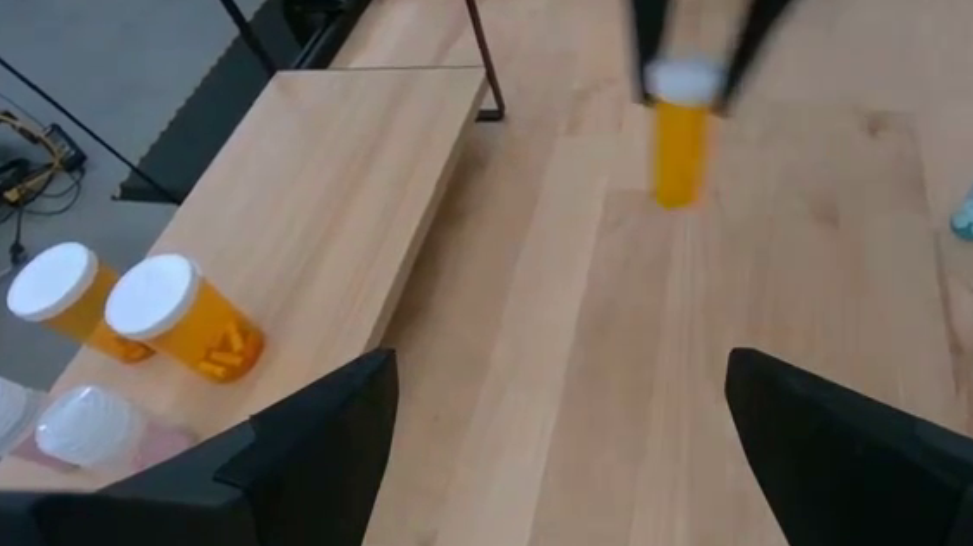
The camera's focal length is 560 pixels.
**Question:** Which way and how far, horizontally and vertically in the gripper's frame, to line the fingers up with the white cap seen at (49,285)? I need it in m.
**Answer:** left: 0.246; down: 0.043

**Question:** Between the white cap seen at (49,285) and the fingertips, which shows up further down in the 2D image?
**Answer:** the fingertips

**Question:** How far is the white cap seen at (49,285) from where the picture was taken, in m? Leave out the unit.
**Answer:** 0.283

